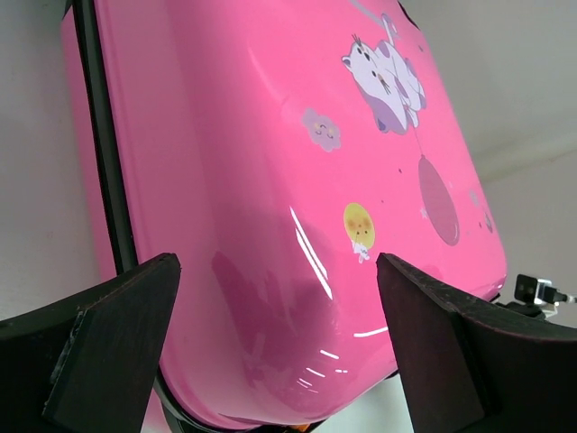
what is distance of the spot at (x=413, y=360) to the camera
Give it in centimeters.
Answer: Approx. 10.6 cm.
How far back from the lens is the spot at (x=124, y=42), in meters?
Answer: Approx. 0.192 m.
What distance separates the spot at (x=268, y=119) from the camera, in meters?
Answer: Approx. 0.171 m.
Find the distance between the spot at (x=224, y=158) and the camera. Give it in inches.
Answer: Approx. 6.5 in.
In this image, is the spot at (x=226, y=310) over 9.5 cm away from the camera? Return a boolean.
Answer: True
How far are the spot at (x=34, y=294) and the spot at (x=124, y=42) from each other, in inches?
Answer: Approx. 7.2 in.
